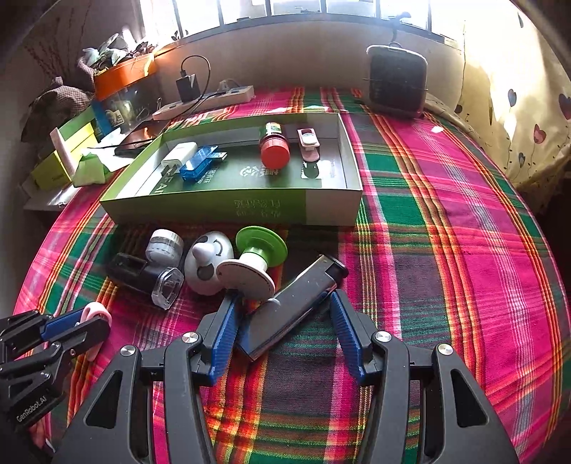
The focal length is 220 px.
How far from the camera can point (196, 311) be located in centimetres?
12.8

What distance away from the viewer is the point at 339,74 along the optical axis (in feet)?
1.410

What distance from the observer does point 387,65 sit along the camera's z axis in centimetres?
24.8

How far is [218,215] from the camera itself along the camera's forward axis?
163mm

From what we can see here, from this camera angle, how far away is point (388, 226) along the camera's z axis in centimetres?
15.6

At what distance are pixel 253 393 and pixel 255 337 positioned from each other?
3.3 cm

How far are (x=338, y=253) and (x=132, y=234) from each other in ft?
0.618

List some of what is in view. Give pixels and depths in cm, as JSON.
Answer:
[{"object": "grey lighter", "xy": [291, 308], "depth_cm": 11.6}]

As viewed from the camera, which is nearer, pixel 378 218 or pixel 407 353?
pixel 407 353

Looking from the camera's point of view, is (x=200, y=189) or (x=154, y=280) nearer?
(x=154, y=280)

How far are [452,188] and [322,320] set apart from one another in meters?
0.197

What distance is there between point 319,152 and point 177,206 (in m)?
0.157

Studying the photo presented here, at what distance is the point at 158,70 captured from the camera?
46.0 centimetres

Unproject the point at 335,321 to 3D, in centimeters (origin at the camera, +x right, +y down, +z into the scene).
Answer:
(2.6, 4.2, 10.5)

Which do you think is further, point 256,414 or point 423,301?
point 423,301

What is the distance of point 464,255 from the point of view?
132mm

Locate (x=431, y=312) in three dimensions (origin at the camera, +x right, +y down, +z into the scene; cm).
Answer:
(9.4, 4.7, 11.1)

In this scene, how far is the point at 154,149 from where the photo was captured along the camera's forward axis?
0.240m
